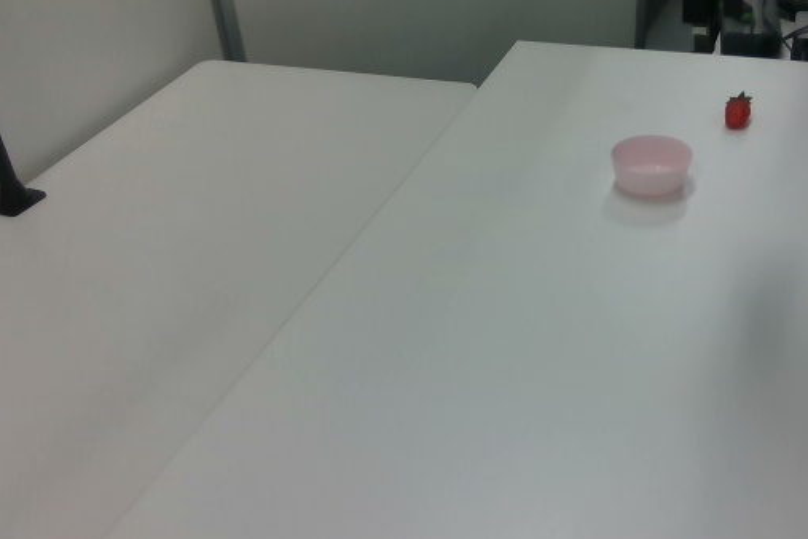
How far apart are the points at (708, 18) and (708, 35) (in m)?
0.035
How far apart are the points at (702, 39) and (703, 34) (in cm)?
0.6
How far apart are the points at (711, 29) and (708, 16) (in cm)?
2.8
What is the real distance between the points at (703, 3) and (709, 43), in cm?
6.1
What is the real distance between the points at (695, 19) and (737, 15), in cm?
12.7
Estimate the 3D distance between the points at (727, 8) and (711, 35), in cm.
9.5
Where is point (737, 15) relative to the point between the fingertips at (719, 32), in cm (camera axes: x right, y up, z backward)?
2.6, 2.7, -2.2
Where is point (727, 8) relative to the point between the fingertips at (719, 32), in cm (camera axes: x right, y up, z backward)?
1.6, 3.4, -2.3
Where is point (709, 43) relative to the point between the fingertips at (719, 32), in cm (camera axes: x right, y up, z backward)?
-2.2, -2.4, 4.1
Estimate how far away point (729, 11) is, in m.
1.134
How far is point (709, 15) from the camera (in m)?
1.043
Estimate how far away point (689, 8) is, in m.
1.034
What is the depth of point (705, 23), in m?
1.029
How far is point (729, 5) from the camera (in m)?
1.130
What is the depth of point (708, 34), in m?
1.060
